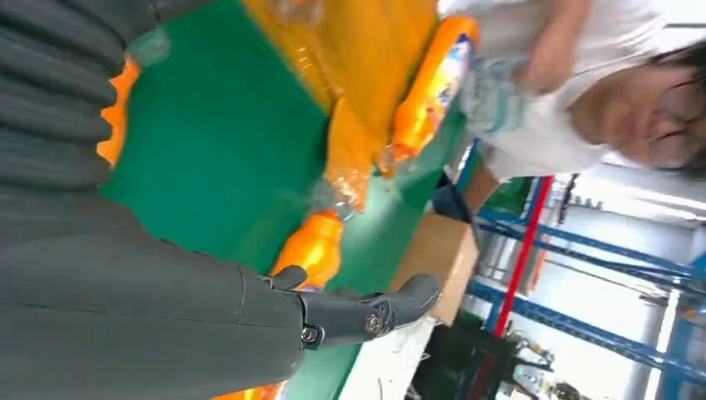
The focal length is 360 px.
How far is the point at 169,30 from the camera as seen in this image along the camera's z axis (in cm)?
30.1

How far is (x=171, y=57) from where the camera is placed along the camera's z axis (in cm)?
30.8

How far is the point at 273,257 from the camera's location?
477mm

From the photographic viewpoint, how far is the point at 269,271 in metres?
0.475

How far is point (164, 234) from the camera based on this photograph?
0.341m

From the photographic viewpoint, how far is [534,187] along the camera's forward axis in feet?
9.473

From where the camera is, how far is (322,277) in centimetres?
47.5
